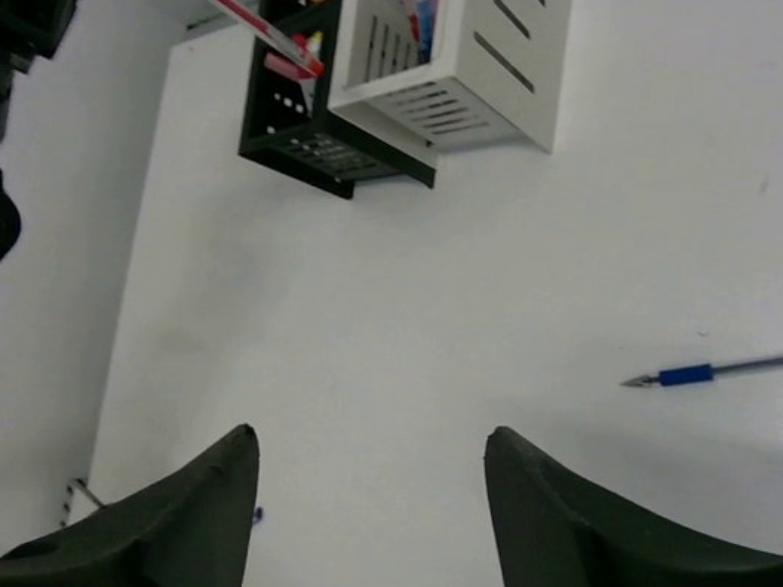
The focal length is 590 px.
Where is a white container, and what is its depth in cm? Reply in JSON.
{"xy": [488, 86], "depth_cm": 36.2}
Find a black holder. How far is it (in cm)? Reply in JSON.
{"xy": [307, 147], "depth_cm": 46.9}
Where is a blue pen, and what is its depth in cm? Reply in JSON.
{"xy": [700, 372], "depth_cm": 34.1}
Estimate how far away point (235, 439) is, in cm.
13.4
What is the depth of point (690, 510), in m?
0.343
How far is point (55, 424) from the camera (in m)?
0.945
